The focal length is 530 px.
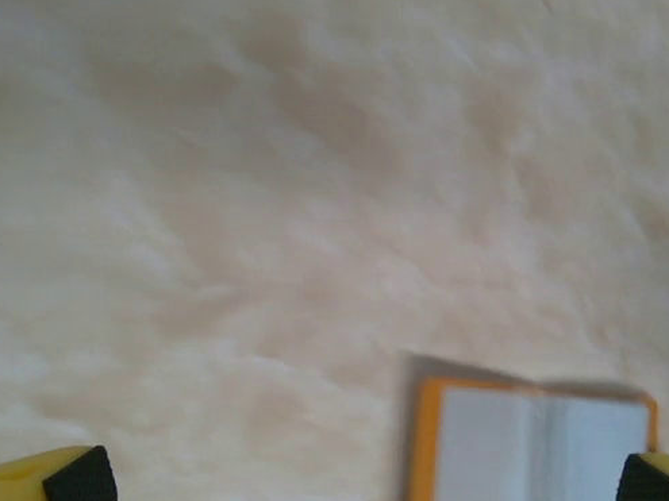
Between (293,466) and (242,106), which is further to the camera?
(242,106)

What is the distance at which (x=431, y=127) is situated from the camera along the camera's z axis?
30.3 cm

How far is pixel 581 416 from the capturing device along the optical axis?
10.86 inches

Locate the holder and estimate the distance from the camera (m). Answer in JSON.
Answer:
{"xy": [533, 488], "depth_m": 0.262}

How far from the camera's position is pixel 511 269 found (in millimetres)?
298

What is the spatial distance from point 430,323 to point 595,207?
0.135 meters

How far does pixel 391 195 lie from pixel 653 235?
179 mm

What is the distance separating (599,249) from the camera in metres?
0.316

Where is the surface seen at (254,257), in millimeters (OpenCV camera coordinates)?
(-39, 4, 263)

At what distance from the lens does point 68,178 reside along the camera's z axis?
24.9 centimetres

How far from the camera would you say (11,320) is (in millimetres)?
231

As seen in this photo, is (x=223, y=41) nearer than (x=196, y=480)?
No

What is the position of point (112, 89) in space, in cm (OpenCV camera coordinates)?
(-10.5, -7.6, 26.2)

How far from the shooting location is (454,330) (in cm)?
28.2

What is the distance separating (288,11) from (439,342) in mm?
195

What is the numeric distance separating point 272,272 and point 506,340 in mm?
134

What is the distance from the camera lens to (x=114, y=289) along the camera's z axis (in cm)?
24.4

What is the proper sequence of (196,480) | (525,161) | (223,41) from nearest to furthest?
(196,480) < (223,41) < (525,161)
